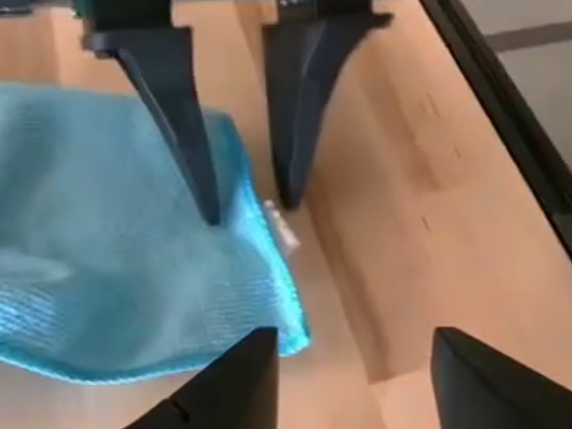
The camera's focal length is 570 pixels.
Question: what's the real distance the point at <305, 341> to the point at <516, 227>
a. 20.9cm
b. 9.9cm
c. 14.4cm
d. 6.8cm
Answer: b.

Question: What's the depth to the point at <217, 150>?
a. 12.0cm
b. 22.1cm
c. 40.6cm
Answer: b.

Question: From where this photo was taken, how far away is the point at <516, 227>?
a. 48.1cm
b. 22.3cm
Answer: b.

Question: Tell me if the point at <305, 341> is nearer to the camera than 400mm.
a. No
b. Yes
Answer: b.

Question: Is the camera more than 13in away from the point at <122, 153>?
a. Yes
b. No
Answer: b.

